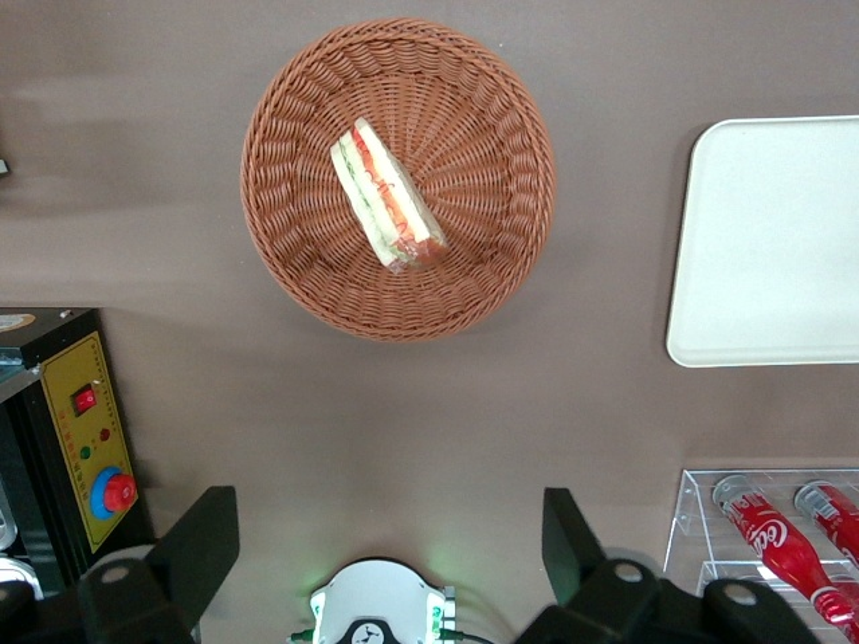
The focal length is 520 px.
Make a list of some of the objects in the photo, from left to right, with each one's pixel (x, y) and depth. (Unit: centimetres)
- black and yellow machine: [70, 497], 53.9 cm
- wrapped sandwich: [393, 216], 43.5 cm
- round wicker basket: [470, 134], 50.1 cm
- clear plastic bin: [703, 546], 69.7 cm
- white rectangular tray: [768, 263], 56.0 cm
- red soda bottle: [784, 550], 54.1 cm

